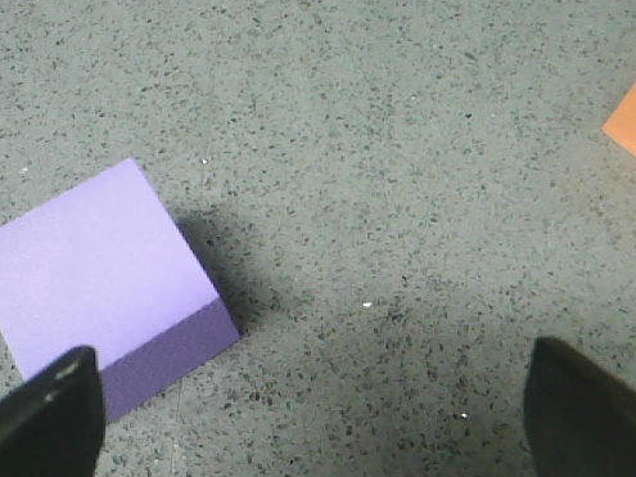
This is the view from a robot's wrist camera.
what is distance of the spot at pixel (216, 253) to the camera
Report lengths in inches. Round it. 10 in
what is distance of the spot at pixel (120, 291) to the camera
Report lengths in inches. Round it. 8 in
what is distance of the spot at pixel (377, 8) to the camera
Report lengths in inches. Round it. 12 in
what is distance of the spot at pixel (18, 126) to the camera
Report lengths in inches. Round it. 11 in
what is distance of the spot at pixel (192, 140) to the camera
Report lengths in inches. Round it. 11 in
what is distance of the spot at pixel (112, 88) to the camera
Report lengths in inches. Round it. 12 in
